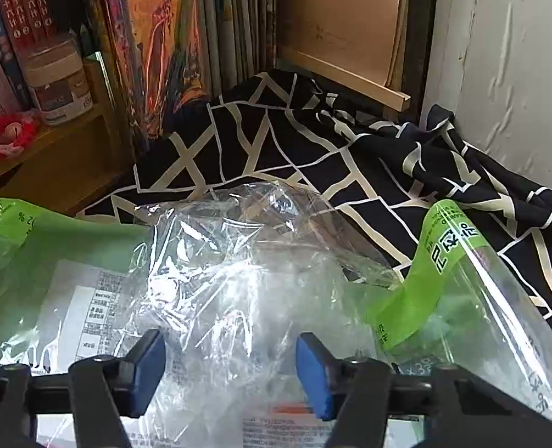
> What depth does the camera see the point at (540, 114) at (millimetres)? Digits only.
295
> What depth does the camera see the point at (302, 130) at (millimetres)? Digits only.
421
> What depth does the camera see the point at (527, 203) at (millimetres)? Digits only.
292
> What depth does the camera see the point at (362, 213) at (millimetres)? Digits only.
331
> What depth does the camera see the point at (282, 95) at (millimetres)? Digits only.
417
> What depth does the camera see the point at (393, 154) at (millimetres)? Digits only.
346
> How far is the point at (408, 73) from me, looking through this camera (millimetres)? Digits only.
365
